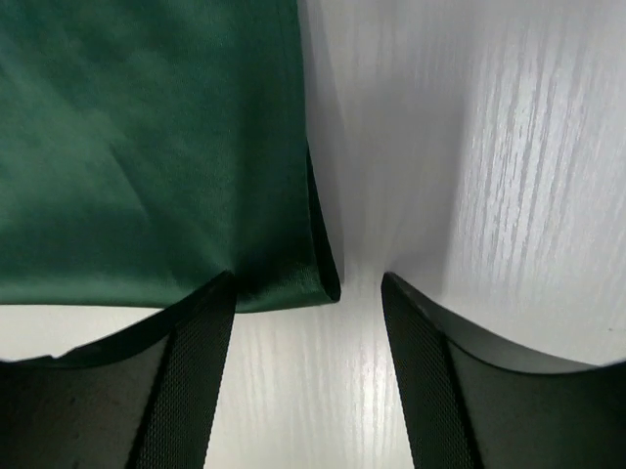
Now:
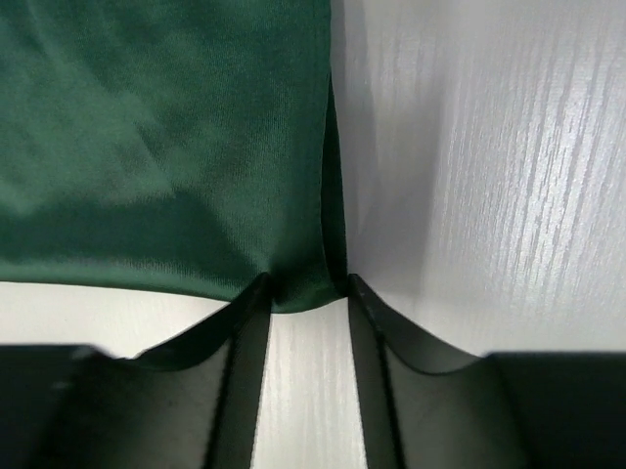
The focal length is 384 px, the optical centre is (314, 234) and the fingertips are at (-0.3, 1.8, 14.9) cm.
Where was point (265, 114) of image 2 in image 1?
[235, 129]
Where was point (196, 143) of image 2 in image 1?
[167, 157]
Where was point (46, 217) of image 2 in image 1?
[15, 238]
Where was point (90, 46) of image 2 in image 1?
[53, 65]
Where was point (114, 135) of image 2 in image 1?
[84, 153]
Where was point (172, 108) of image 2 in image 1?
[142, 125]
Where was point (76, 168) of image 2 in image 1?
[45, 187]
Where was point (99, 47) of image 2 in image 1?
[62, 66]
